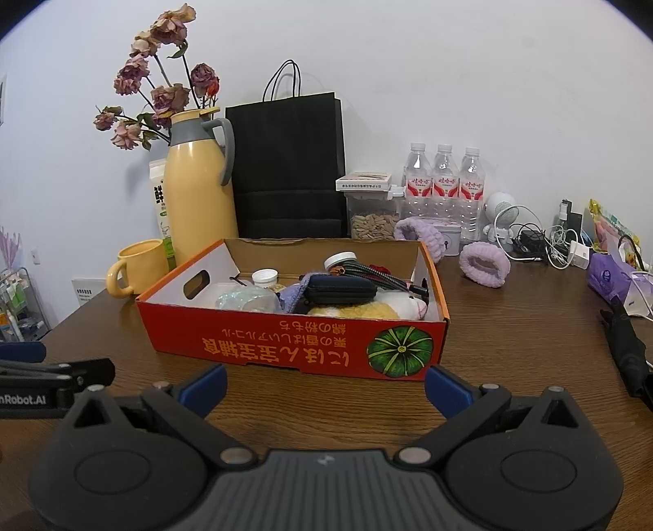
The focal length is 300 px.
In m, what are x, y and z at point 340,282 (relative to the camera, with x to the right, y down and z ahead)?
(0.012, -0.012, 0.285)

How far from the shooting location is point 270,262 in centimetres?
49.3

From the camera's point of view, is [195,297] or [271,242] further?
[271,242]

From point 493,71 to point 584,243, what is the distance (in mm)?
465

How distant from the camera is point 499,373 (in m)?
0.272

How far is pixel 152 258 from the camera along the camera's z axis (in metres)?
0.466

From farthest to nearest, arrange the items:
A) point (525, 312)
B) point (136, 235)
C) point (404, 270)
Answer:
point (136, 235) → point (404, 270) → point (525, 312)

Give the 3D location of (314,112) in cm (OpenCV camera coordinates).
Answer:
(-2.6, -35.4, 51.6)

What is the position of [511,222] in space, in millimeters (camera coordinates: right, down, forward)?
(417, -164, 584)

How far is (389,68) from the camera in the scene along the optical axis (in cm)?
53.3

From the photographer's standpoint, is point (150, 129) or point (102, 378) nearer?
point (102, 378)

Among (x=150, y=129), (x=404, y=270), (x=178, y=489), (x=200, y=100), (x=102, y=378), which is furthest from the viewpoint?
(x=150, y=129)

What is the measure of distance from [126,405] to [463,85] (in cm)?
76.9

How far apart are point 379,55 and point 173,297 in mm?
651

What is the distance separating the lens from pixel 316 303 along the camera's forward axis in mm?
293

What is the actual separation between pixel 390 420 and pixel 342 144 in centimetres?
53.5

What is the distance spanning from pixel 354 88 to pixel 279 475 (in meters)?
0.726

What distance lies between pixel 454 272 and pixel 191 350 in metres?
0.434

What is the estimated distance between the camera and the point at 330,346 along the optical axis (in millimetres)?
268

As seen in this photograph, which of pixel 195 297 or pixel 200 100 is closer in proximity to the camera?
pixel 195 297

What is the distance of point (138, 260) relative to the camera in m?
0.449

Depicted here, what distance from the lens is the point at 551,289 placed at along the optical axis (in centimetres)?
42.9

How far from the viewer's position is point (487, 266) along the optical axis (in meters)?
0.444
